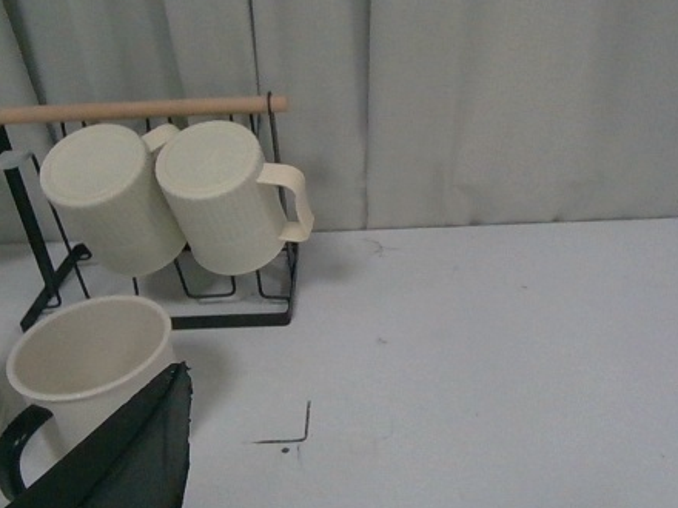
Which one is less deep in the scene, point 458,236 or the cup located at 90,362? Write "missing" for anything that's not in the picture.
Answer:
The cup located at 90,362 is closer.
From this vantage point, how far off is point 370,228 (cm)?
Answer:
Depth: 64.9 cm.
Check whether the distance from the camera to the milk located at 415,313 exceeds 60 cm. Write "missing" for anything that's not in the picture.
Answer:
missing
